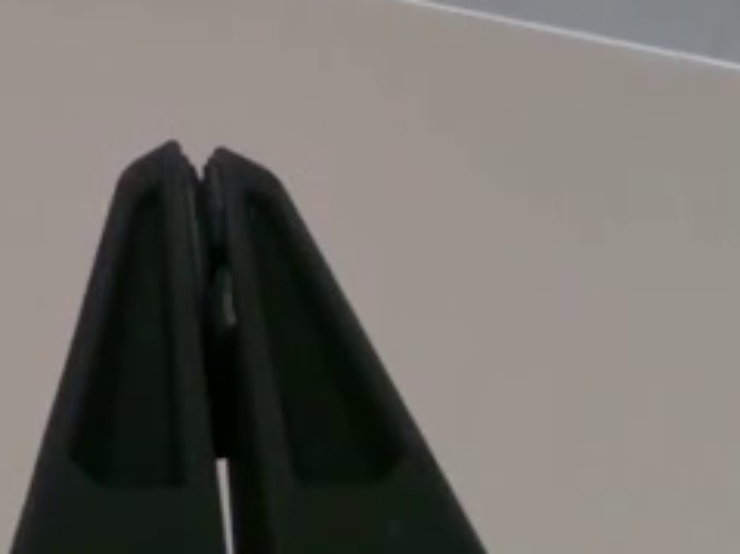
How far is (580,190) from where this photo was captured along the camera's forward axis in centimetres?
49.6

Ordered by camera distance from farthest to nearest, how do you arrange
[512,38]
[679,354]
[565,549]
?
1. [512,38]
2. [679,354]
3. [565,549]

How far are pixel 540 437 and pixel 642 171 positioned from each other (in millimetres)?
194

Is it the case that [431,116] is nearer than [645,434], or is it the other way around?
[645,434]

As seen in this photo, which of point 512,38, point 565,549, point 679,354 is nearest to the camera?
point 565,549

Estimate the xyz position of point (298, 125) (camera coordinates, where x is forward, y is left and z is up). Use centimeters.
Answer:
(48.5, 3.4, 7.2)

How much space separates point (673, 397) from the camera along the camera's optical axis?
40.8 centimetres

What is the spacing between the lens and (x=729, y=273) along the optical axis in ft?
1.561

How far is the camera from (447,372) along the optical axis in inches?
15.13

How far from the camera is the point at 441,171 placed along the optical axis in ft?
1.580

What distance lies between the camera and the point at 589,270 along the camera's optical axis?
17.76 inches

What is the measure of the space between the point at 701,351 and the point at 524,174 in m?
0.112

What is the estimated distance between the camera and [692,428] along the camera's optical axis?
39.8cm

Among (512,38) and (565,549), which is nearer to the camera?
(565,549)

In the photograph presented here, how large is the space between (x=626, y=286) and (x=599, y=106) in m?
0.141

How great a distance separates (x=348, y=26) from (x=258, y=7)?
0.051 m

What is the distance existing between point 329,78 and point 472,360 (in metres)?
0.192

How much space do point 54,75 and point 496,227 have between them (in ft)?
0.704

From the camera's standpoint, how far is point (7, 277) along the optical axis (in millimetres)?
361

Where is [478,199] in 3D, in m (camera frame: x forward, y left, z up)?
(0.471, -0.045, 0.035)

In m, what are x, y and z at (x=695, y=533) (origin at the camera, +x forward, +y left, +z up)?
(0.361, -0.099, -0.081)

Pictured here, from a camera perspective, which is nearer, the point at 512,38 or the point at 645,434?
the point at 645,434

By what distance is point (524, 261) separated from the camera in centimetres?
44.6
